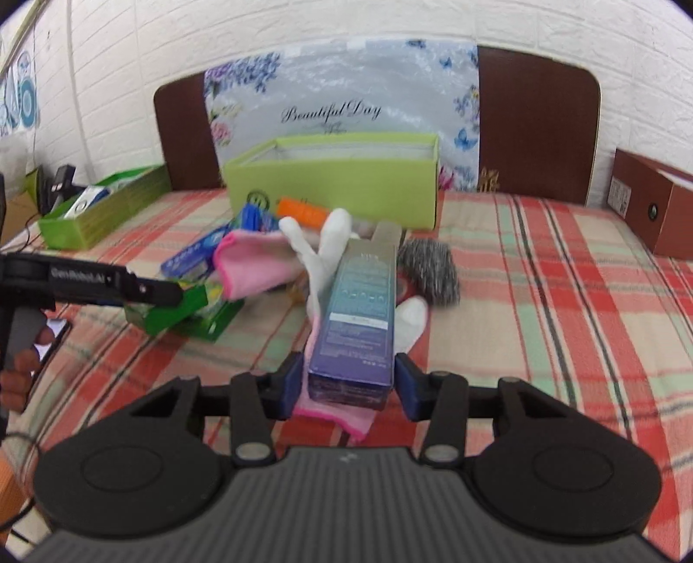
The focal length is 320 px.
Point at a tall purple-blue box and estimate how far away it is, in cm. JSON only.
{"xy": [352, 364], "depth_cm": 12.4}
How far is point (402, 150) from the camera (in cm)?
46.2
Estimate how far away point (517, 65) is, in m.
0.35
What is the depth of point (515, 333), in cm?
24.0
